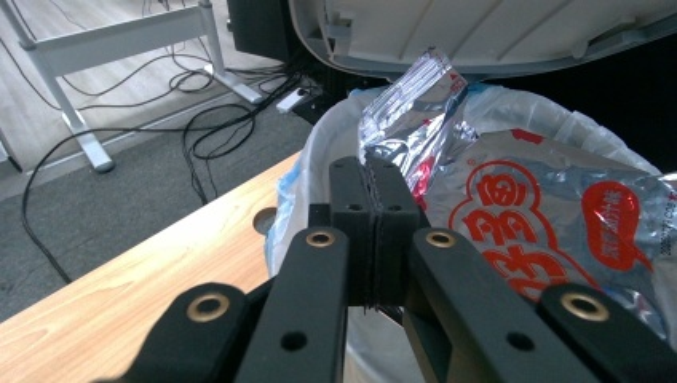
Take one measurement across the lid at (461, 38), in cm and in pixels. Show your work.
Actual size ≈ 18.1 cm
Edge pixels: (300, 38), (653, 38)
Size in pixels = 653 − 300 = 353 px
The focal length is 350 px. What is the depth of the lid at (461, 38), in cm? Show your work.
Depth = focal length × actual size ÷ size in pixels = 350 × 18.1 ÷ 353 = 17.9 cm
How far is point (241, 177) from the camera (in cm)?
142.9
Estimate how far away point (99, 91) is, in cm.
183.4
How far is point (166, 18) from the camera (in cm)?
159.0
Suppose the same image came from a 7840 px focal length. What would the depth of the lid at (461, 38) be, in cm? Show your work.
Depth = focal length × actual size ÷ size in pixels = 7840 × 18.1 ÷ 353 = 402.0 cm
